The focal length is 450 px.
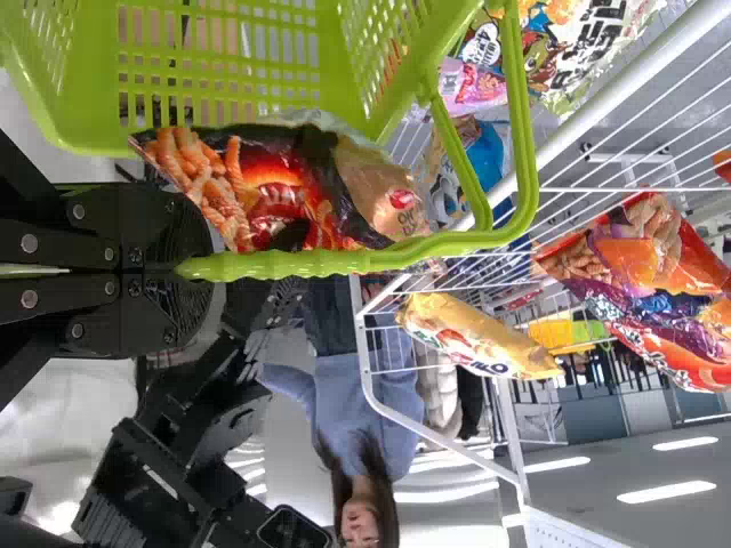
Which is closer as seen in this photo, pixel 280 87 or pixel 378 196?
pixel 378 196

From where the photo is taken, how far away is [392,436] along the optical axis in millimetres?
1311

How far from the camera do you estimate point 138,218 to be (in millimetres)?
146

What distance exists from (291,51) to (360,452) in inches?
46.22

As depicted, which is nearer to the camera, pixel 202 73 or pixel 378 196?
pixel 378 196

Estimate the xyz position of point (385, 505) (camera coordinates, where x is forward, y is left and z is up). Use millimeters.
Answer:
(1232, -57, -652)

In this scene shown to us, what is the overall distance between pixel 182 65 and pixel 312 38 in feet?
0.350

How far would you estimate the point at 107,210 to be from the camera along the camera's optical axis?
13.6 centimetres

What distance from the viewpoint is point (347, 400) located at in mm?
1355

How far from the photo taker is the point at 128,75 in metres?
0.315

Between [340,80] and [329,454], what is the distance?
47.71 inches

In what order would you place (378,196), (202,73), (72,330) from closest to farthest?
(72,330), (378,196), (202,73)

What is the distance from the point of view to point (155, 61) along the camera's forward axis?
1.065ft

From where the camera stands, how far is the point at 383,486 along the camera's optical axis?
126.5 centimetres

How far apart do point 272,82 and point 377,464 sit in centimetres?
118.0

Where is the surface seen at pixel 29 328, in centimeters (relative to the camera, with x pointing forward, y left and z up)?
(12.0, 9.1, -1.6)

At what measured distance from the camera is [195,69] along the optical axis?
0.337m

